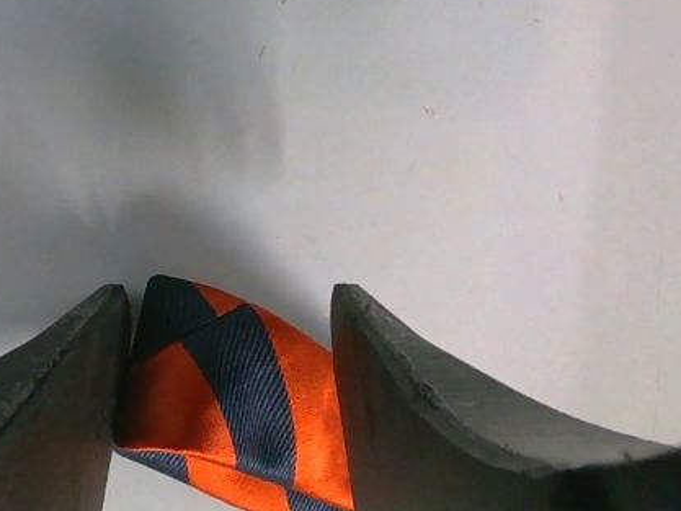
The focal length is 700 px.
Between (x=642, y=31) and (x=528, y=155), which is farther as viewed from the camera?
(x=642, y=31)

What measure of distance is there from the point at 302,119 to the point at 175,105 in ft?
0.118

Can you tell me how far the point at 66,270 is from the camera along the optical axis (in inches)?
5.52

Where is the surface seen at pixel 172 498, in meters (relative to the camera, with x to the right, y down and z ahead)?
(-0.041, 0.058, 0.166)

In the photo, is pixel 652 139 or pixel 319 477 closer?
pixel 319 477

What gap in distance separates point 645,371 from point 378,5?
0.652 ft

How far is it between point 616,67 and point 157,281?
189 millimetres

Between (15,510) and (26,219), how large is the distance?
70mm

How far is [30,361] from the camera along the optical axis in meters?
0.094

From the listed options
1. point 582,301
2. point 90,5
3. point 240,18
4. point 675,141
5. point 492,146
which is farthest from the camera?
point 675,141

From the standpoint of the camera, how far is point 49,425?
9.3cm

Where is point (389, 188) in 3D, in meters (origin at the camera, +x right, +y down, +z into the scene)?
(0.013, -0.019, 0.198)

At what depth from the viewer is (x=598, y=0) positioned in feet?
0.818

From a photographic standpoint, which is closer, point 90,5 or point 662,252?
point 90,5

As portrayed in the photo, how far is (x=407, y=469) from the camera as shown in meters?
0.092

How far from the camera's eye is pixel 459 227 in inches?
8.65

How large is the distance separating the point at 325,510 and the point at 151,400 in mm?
60

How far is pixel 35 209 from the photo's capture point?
5.26 inches

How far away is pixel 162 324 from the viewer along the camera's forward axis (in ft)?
0.483

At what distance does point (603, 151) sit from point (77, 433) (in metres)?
0.215

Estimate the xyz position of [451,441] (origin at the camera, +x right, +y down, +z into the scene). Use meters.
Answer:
(0.011, 0.019, 0.074)

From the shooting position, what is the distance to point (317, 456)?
6.19 inches

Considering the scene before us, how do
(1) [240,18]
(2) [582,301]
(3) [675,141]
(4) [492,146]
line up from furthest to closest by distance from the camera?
(3) [675,141] → (2) [582,301] → (4) [492,146] → (1) [240,18]
